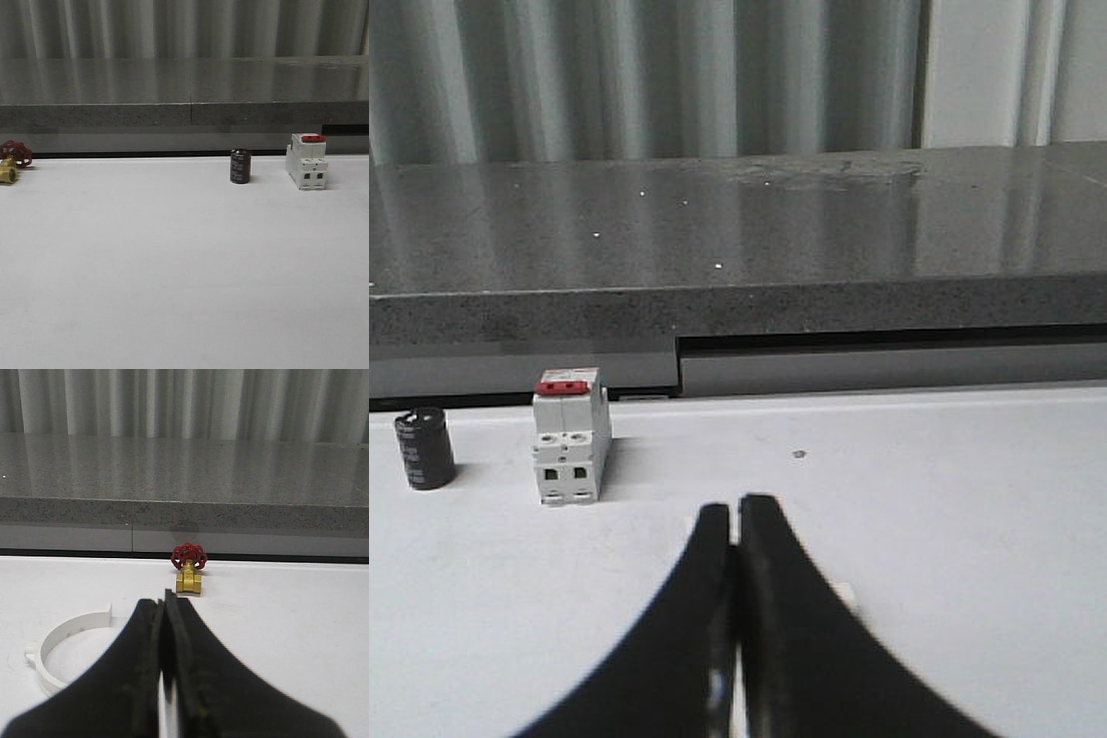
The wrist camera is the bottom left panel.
how much further is the surface at (124, 604) than the surface at (76, 692) from the cam
[A] 103 millimetres
[B] 810 millimetres
[C] 408 millimetres
[D] 205 millimetres
[C] 408 millimetres
What's the depth of the brass valve located at (188, 569) in this frame?
[A] 263 millimetres
[B] 1033 millimetres
[C] 521 millimetres
[C] 521 millimetres
What is the distance between the camera and the surface at (281, 589)?
[A] 96 millimetres
[B] 170 millimetres
[C] 527 millimetres
[D] 299 millimetres
[C] 527 millimetres
Report the depth value at the surface at (74, 435).
[A] 497 millimetres
[B] 1093 millimetres
[B] 1093 millimetres
Compute the norm of the vector from the brass valve located at (188, 569) to the surface at (281, 589).
[A] 215 millimetres
[B] 357 millimetres
[C] 78 millimetres
[D] 129 millimetres
[D] 129 millimetres
For this image, determine the depth of the surface at (113, 555).
[A] 269 millimetres
[B] 594 millimetres
[C] 400 millimetres
[B] 594 millimetres
Next, the distance between the surface at (113, 555) and the surface at (348, 407).
[A] 1482 millimetres
[B] 896 millimetres
[C] 2452 millimetres
[B] 896 millimetres
